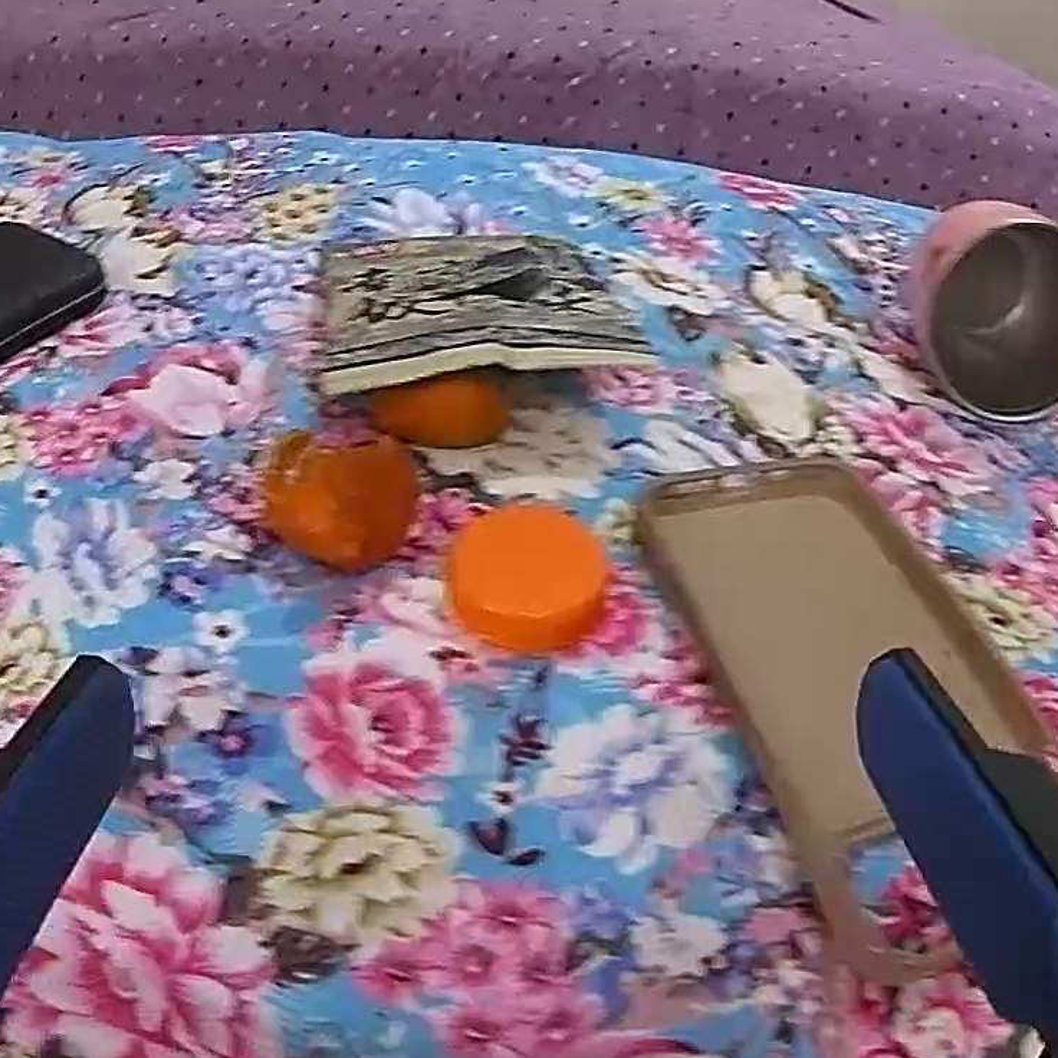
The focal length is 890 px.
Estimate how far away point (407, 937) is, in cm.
14.2
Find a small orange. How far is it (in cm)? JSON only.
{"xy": [440, 406], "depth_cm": 25.5}
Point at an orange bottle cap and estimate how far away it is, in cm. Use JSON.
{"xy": [526, 595], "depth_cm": 20.4}
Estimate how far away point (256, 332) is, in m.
0.30
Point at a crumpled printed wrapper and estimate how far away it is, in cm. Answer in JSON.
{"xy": [476, 325], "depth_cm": 25.5}
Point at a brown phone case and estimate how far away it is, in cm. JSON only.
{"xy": [835, 651], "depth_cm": 20.1}
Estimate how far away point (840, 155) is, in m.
0.92
